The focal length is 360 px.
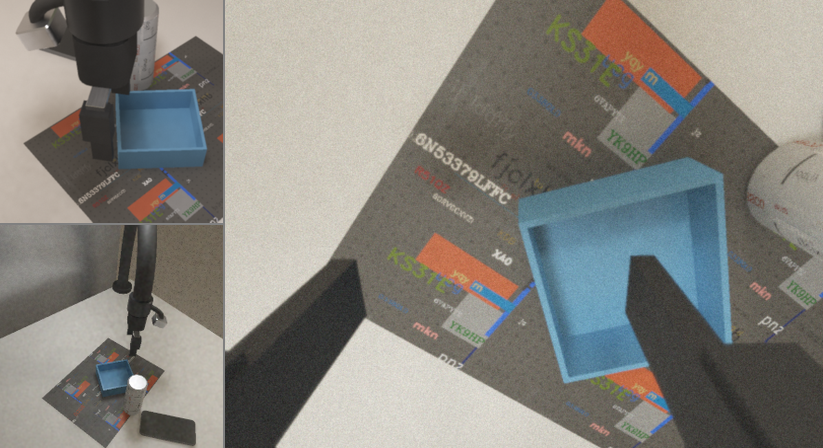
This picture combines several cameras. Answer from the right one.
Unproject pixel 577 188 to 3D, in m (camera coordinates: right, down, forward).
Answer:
(0.030, -0.020, 0.201)

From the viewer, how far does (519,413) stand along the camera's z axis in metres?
0.280

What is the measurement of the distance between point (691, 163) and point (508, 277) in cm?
12.6

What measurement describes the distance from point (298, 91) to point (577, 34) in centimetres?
14.7

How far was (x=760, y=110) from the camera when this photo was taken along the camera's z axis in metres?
0.194

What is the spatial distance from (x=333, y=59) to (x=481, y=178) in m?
0.096

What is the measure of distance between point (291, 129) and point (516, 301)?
16.5cm

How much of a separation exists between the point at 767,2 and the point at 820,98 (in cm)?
6.0

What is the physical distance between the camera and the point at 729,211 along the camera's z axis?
21.5cm

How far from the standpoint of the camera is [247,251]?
0.738 ft

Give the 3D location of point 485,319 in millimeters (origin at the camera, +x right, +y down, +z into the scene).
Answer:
(-26, 64, 244)

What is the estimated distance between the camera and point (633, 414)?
27.9cm

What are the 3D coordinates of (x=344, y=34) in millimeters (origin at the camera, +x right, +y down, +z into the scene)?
(-89, -95, 179)

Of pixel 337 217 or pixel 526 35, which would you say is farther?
pixel 337 217

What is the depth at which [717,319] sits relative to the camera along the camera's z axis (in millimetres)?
210

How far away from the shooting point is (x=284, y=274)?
231mm

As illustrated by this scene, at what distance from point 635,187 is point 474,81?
0.324 feet

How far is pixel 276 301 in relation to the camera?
9.41 inches

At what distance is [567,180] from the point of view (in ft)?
0.680
